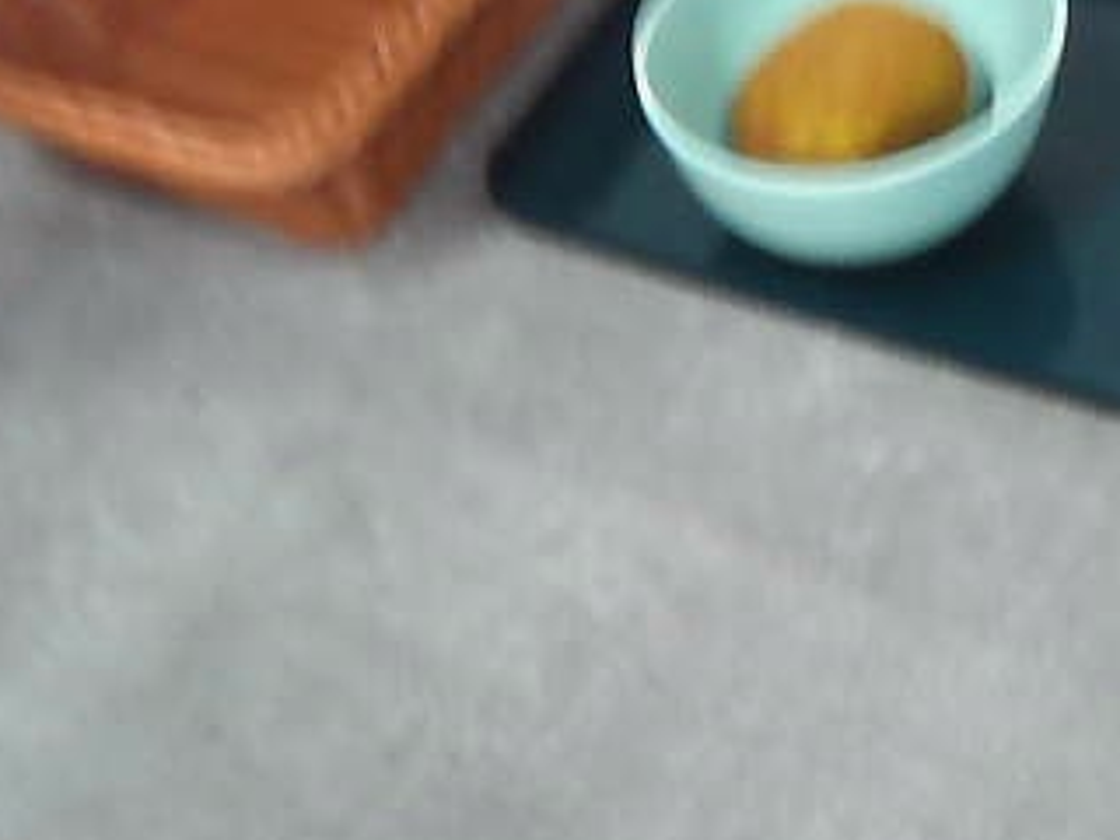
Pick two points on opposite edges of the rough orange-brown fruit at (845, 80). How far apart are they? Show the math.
Real size ≈ 6.7 cm
Edge pixels: (733, 101), (967, 58)
Size in pixels = √((967 - 733)² + (101 - 58)²) = 238 px
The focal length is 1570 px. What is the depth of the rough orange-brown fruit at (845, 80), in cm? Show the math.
Depth = focal length × real size / size in pixels = 1570 × 6.7 / 238 = 44.2 cm
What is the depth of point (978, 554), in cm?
41.2
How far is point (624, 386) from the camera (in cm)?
46.5
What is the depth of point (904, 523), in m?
0.421
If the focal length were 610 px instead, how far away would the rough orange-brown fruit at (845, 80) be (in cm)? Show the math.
Depth = focal length × real size / size in pixels = 610 × 6.7 / 238 = 17.2 cm
